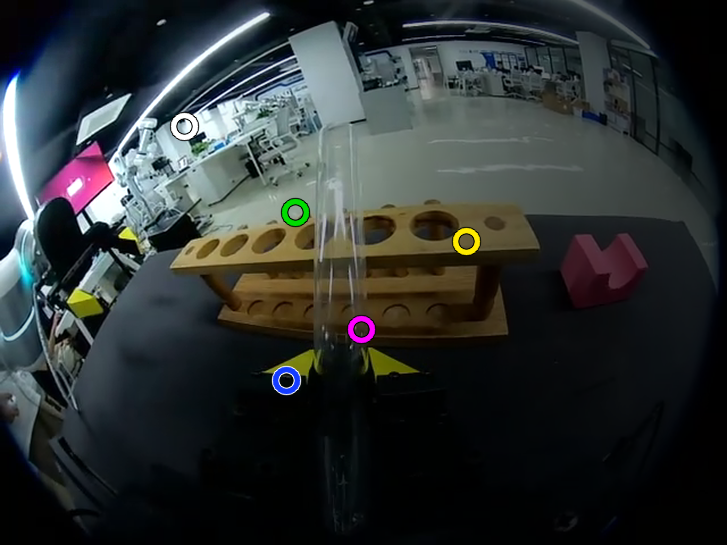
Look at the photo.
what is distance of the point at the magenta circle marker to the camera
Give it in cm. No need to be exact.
9 cm.
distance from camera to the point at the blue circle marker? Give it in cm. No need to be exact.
7 cm.
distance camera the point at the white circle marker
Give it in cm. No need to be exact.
457 cm.
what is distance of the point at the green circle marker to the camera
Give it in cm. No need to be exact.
214 cm.
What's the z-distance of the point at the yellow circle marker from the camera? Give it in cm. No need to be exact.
9 cm.
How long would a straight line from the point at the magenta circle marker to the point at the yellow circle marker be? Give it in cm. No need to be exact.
5 cm.
